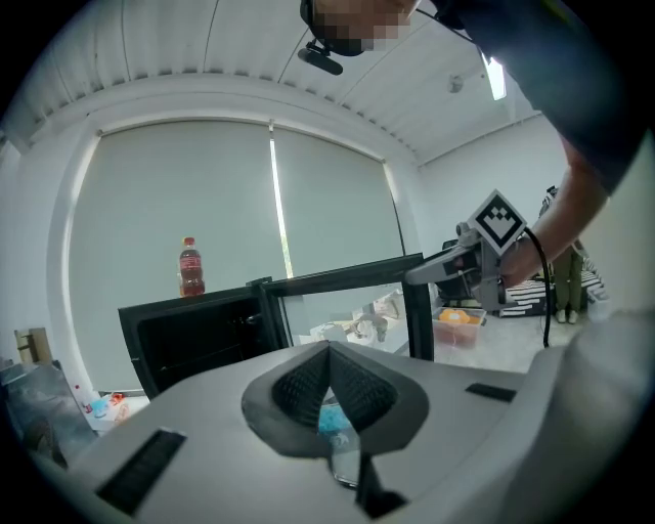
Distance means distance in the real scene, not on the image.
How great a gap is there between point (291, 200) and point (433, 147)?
291.6 centimetres

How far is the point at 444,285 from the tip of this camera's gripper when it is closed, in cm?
23.6

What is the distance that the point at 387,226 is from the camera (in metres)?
1.93

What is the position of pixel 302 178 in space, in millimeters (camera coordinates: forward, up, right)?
(1329, 804, -199)

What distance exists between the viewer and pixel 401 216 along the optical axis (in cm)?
207.3

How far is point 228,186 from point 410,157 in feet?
9.52

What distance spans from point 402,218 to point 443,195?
110.9 centimetres

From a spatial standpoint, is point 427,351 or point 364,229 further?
point 364,229

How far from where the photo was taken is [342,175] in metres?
1.61

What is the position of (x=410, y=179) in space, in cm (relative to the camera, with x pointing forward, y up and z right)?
(213.1, 138.0, 141.1)

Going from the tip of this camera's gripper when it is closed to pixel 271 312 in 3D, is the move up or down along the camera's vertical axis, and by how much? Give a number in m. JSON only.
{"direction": "down", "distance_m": 0.077}

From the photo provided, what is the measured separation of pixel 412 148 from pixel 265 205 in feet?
9.45

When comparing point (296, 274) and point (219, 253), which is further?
point (296, 274)

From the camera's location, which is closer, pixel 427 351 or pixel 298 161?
pixel 427 351

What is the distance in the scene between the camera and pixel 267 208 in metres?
1.13

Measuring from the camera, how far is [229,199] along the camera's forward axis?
98.4 centimetres

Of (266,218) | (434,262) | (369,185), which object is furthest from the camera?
(369,185)

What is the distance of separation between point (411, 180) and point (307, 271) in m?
2.31

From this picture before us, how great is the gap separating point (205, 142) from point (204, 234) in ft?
2.71

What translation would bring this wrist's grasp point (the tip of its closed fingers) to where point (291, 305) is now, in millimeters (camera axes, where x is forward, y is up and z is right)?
(292, -56, -95)

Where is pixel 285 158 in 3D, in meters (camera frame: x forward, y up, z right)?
(1.258, 0.997, -0.361)

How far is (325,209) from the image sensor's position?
142.5 centimetres

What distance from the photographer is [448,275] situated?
0.19 metres

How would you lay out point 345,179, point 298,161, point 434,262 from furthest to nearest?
point 345,179
point 298,161
point 434,262

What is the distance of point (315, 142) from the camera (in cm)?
147.4

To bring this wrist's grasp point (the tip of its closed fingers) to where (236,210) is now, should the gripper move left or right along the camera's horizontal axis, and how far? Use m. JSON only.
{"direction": "left", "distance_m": 0.639}

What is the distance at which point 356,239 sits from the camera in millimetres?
1585
